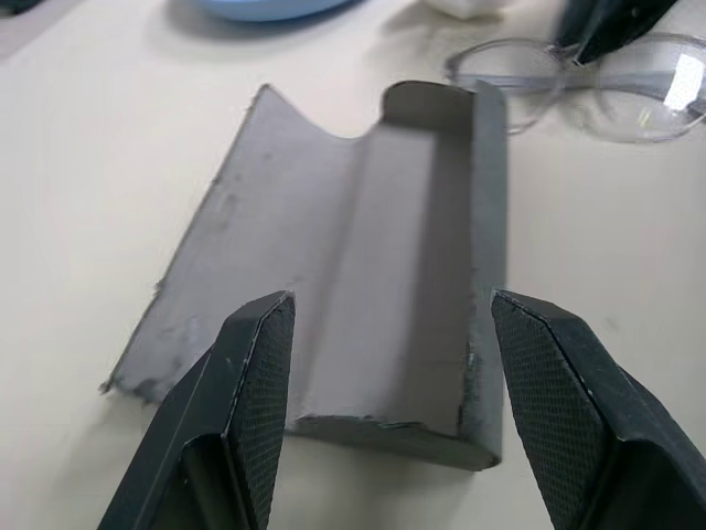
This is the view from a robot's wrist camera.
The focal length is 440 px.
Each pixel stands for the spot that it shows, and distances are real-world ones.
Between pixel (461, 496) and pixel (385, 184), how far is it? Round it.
Approximately 13 cm.
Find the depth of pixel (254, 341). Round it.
Approximately 7 cm.
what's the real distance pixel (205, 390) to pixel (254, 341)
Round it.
Approximately 1 cm.
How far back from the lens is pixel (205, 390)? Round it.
Approximately 6 cm.
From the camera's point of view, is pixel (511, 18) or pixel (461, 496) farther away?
Pixel (511, 18).
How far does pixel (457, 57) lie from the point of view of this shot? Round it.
Approximately 25 cm.
